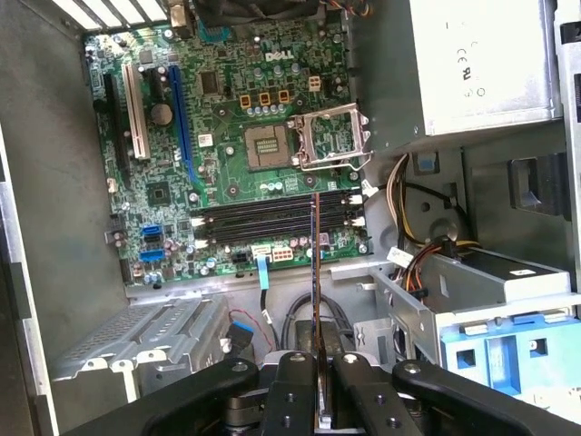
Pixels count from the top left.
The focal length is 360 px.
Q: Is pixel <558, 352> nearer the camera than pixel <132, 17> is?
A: Yes.
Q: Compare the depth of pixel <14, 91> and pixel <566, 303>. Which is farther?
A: pixel <14, 91>
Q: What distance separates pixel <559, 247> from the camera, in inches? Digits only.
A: 8.8
